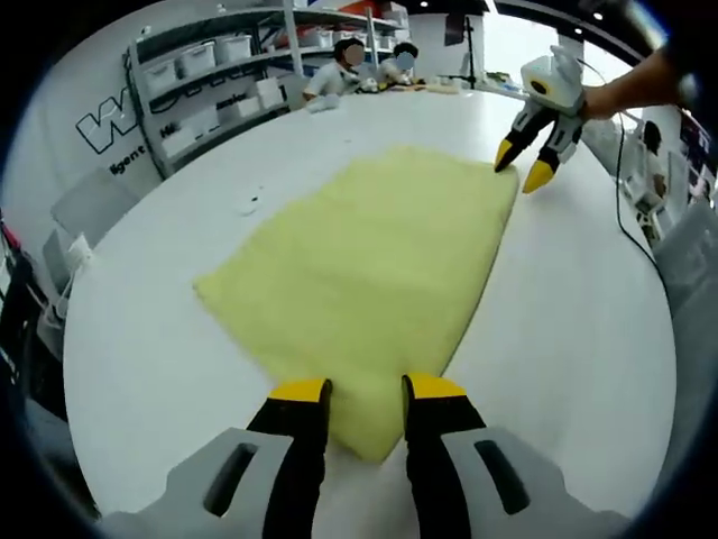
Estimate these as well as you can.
**Question:** What is the distance between the camera and the surface at (357, 381)? (in cm)
**Answer:** 12.4 cm

**Question:** Compare the depth of the surface at (343, 285) and the surface at (269, 157); which is closer to the camera?
**Answer:** the surface at (343, 285)

**Question:** Which one is less deep in the scene, the surface at (359, 161) or the surface at (357, 323)?
**Answer:** the surface at (357, 323)

**Question:** Looking at this photo, what's the depth of the surface at (403, 352)? (in cm)
**Answer:** 13.3 cm

**Question:** What's the as-the-crow-flies distance from the surface at (357, 381) to the surface at (403, 352)? (in cm)
**Answer:** 3.2 cm

**Question:** What's the depth of the surface at (451, 302) in this frame? (in cm)
**Answer:** 15.3 cm

**Question:** Give an estimate of the distance between the surface at (269, 157) and the surface at (343, 285). (in cm)
**Answer:** 37.9 cm

